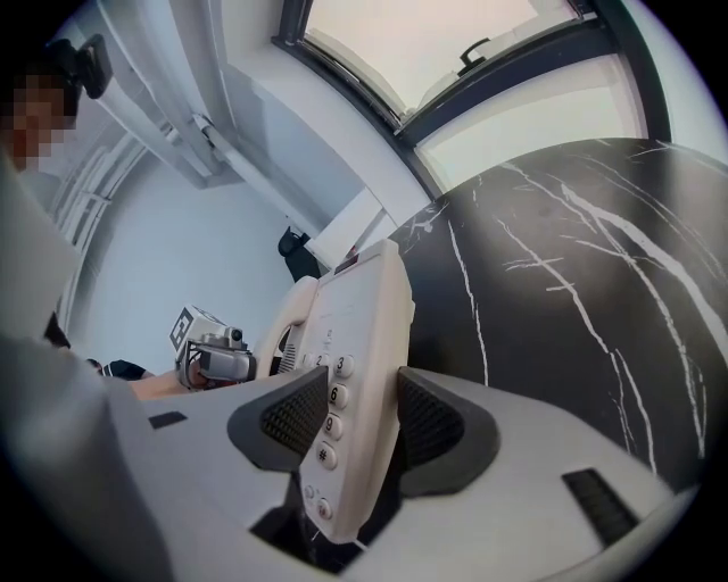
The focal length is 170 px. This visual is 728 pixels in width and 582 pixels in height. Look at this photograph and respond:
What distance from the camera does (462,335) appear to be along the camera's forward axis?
0.133 m

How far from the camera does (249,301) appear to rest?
146.2 cm

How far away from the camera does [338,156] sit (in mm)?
605

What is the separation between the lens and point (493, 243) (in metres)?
0.169

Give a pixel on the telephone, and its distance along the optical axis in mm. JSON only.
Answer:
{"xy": [365, 329], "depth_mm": 113}

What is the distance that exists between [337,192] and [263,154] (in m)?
0.873

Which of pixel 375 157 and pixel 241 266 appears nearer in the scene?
pixel 375 157

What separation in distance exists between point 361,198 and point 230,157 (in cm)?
116.5

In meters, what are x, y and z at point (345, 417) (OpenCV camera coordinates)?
(-0.013, 0.086, 0.097)

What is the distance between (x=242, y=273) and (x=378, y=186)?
1454 mm

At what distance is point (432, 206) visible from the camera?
0.366 metres

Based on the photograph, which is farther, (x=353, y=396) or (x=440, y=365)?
(x=440, y=365)

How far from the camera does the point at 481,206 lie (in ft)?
0.744

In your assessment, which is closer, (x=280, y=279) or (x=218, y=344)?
(x=218, y=344)

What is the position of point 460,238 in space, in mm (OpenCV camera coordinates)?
(132, -69, 220)

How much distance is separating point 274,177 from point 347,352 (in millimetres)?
1562

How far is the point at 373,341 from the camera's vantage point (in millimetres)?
107

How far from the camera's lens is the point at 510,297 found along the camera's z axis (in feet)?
0.394
